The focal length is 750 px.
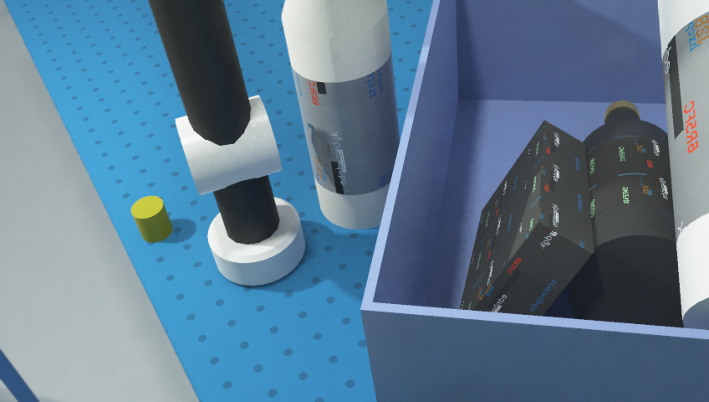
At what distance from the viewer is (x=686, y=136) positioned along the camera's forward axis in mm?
375

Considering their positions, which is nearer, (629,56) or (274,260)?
(274,260)

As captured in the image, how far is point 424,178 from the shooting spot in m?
0.524

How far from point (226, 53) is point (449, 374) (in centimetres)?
24.5

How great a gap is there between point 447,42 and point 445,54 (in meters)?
0.019

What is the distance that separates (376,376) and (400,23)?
22.01 inches

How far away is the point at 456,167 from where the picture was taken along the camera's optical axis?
0.674 metres

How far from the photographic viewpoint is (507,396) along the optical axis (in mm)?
386

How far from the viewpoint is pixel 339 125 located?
0.560 meters

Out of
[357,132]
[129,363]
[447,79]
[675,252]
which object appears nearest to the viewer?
[675,252]

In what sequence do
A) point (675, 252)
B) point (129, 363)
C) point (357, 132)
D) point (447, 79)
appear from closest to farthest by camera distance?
1. point (675, 252)
2. point (357, 132)
3. point (447, 79)
4. point (129, 363)

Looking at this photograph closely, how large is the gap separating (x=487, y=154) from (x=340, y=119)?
18.2 centimetres

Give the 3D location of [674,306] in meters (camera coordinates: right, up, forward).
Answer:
(0.176, -0.058, 0.414)

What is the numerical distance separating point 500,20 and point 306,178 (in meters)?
0.226

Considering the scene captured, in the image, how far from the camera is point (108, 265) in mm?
1913

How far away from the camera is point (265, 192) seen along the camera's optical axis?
56.8 cm

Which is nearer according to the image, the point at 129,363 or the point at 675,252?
the point at 675,252

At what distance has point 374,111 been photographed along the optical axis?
1.836 feet

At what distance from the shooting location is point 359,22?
1.671 ft

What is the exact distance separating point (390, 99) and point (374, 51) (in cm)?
5.1

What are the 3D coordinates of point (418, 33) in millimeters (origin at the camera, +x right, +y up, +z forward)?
(72, 190, 850)

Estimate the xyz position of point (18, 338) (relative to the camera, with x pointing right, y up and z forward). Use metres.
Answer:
(-0.792, -0.325, 1.773)

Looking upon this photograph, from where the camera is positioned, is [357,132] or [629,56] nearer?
[357,132]
